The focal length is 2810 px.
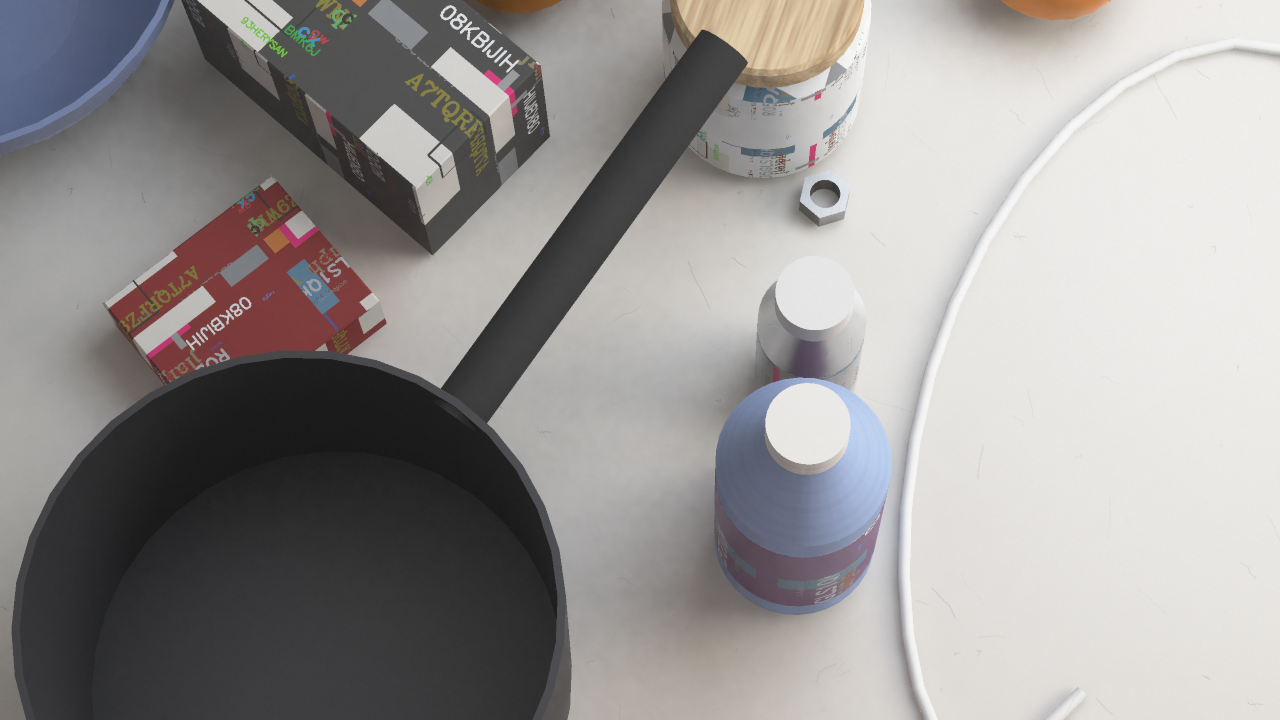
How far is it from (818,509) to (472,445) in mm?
140

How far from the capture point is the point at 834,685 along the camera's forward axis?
1115 mm

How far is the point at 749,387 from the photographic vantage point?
115.5cm

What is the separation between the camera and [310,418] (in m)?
1.11

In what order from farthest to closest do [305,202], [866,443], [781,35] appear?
[305,202] → [781,35] → [866,443]

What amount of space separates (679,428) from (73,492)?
253mm

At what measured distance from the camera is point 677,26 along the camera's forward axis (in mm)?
1100

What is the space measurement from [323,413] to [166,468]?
6.5 centimetres

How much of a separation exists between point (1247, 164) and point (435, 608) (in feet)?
1.27

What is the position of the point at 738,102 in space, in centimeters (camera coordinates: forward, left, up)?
(110.8, -3.9, 10.2)

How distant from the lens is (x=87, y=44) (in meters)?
1.20

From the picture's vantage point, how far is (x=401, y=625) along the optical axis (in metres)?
1.12

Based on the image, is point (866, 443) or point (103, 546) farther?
point (103, 546)

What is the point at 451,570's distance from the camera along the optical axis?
3.703ft

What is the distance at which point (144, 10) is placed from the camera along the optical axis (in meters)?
1.19

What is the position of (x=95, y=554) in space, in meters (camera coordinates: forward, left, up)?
(1.089, 0.211, -0.075)

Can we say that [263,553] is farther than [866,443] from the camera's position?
Yes
